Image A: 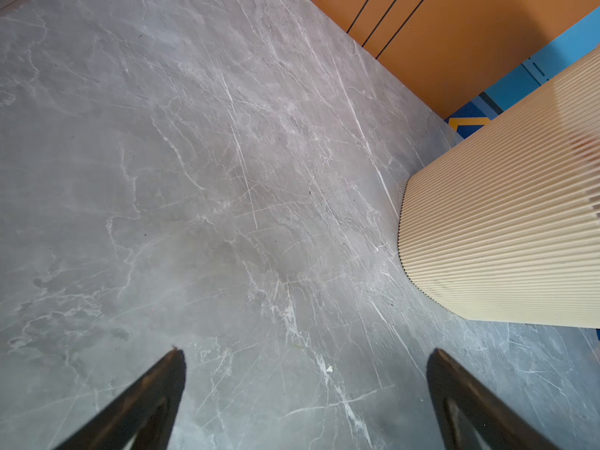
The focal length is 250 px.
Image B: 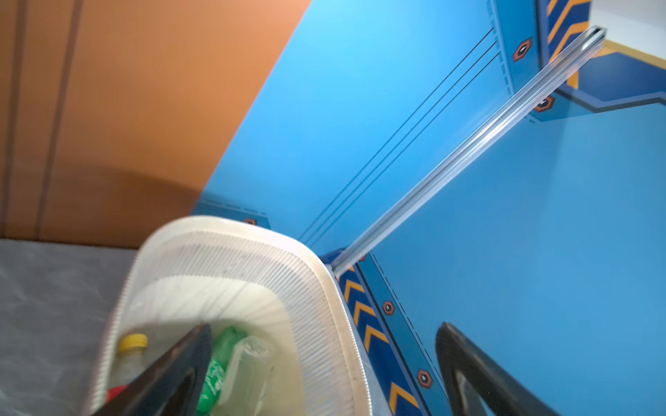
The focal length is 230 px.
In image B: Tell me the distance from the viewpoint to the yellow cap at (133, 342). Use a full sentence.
The photo places the yellow cap at (133, 342) at a depth of 12 inches.
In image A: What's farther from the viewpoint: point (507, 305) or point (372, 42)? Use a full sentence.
Between point (507, 305) and point (372, 42), the greater distance from the camera belongs to point (372, 42).
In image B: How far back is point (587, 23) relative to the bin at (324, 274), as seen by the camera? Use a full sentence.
The additional distance from the camera to point (587, 23), beyond the bin at (324, 274), is 7 inches.
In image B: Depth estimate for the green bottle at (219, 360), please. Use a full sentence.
Measured from the camera, the green bottle at (219, 360) is 14 inches away.
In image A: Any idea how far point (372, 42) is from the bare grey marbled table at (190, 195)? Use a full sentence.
Point (372, 42) and the bare grey marbled table at (190, 195) are 18 inches apart.
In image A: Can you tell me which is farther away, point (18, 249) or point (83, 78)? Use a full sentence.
Of point (18, 249) and point (83, 78), the more distant from the viewpoint is point (83, 78).
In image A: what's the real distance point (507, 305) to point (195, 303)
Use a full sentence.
The real-world distance between point (507, 305) and point (195, 303) is approximately 13 inches.
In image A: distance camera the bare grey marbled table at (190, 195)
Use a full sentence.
The range from the camera to the bare grey marbled table at (190, 195) is 10 inches.
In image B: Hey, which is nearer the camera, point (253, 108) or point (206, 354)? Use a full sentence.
Of point (253, 108) and point (206, 354), the one in front from the camera's view is point (206, 354).
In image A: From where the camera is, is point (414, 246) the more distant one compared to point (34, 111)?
Yep
